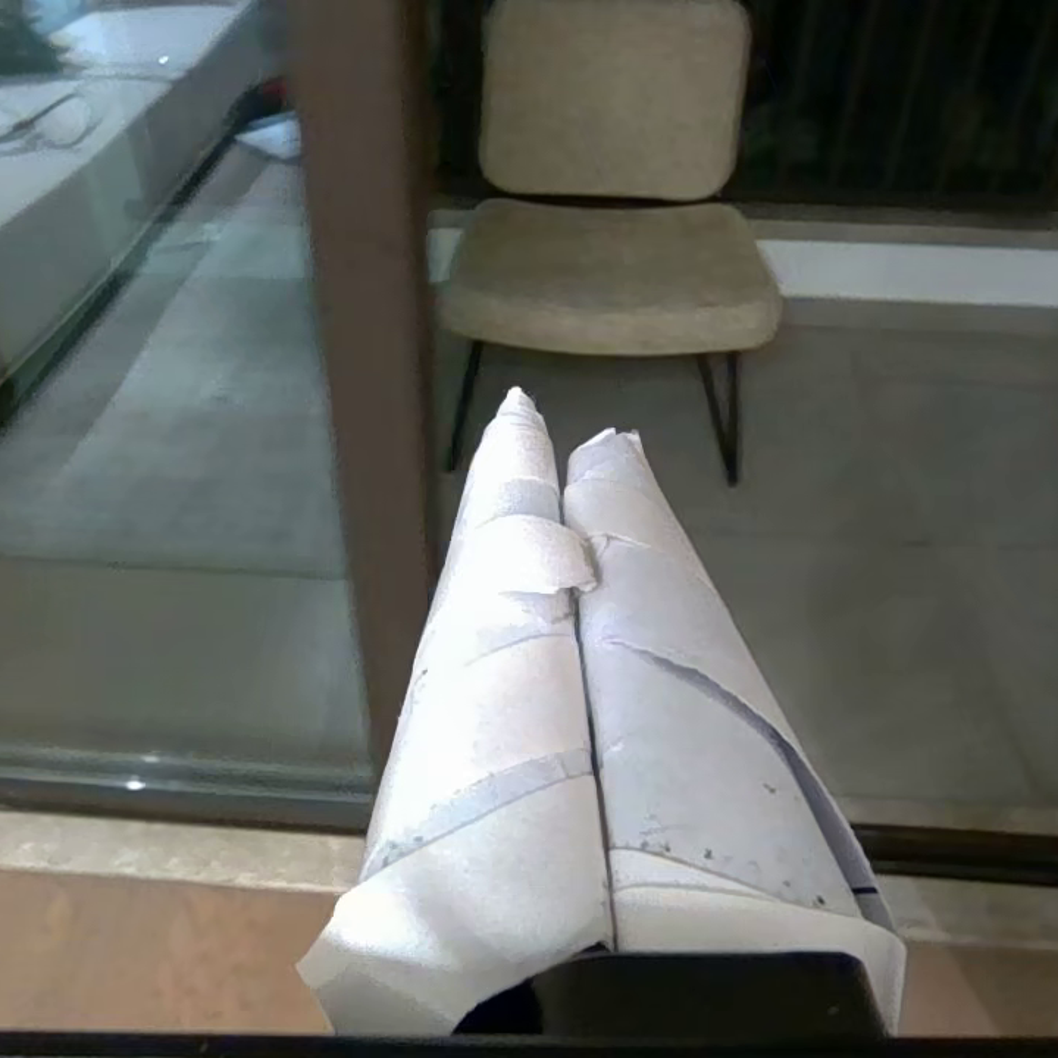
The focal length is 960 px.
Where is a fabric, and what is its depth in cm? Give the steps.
Location: (614, 71)
Opposite edges: (483, 90), (741, 102)
Span in the image = √((741 - 483)² + (102 - 90)²) = 258 px
True span ≈ 53.4 cm
Depth = focal length · true span / span in the image = 960 · 53.4 / 258 = 198.7 cm
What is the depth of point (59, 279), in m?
0.809
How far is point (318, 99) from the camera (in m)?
0.675
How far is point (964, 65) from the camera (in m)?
2.040
